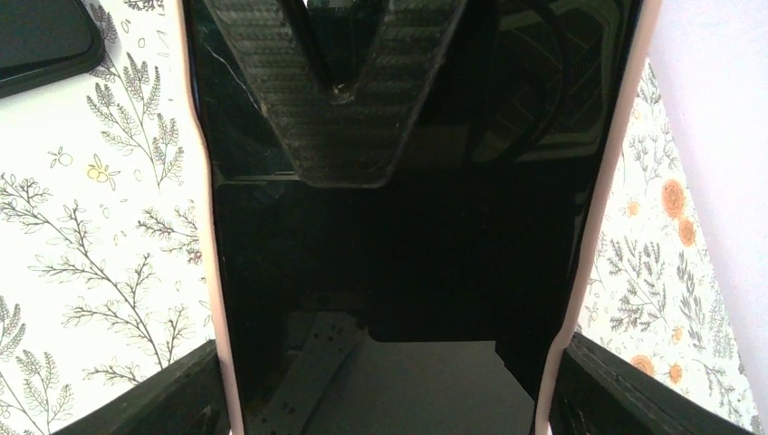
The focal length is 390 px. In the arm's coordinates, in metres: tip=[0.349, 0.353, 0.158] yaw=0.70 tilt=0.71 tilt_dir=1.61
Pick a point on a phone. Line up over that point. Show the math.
Phone: pixel (398, 254)
Going straight down, the gripper lands at: (393, 359)
Gap right in the picture ≈ -0.009 m
Gap up in the picture ≈ 0.026 m
Picture right, in the arm's axes = (cos(yaw), sin(yaw)) = (cos(0.70), sin(0.70)) = (0.765, 0.644)
Picture up, in the arm's axes = (-sin(yaw), cos(yaw)) = (-0.644, 0.765)
Move = gap right · picture right + gap up · picture up = -0.009 · (0.765, 0.644) + 0.026 · (-0.644, 0.765) = (-0.024, 0.014) m
New position = tip + move = (0.349, 0.353) + (-0.024, 0.014) = (0.325, 0.367) m
Length of the move = √((-0.024)² + 0.014²) = 0.028 m
Lined up already (within 0.02 m)? 0.028 ≥ 0.02, so no
